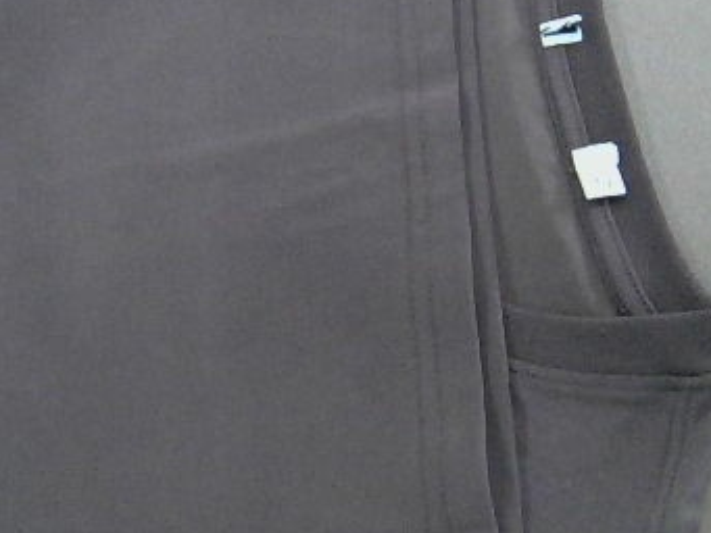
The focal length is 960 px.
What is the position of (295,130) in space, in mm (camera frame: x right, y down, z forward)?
(-22, -51, 356)

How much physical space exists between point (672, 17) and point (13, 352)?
0.866 ft

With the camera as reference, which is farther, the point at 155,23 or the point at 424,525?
the point at 155,23

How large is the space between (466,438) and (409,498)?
1.00 inches

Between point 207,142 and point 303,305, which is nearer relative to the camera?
point 303,305

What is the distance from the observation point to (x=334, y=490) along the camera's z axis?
0.306m

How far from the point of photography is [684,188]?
12.05 inches

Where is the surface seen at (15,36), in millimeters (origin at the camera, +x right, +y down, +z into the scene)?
(-151, -103, 419)

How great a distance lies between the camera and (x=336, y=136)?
0.349m

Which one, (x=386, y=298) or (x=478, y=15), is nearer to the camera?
(x=386, y=298)

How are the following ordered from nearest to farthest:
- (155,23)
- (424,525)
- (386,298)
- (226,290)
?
(424,525), (386,298), (226,290), (155,23)

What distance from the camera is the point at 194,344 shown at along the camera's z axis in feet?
1.113

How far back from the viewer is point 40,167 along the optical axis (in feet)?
1.275

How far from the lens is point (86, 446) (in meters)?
0.339

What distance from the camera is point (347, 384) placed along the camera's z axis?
316mm

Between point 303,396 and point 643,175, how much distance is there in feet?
0.423

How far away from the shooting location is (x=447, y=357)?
309 millimetres

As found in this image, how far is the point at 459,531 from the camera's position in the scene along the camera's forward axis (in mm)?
290

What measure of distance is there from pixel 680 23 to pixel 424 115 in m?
0.087

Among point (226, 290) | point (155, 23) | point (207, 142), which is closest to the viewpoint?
point (226, 290)

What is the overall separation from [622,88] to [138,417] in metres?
0.198

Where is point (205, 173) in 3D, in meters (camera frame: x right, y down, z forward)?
(-0.057, -0.035, 0.362)

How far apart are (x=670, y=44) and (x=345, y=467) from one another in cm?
17.2
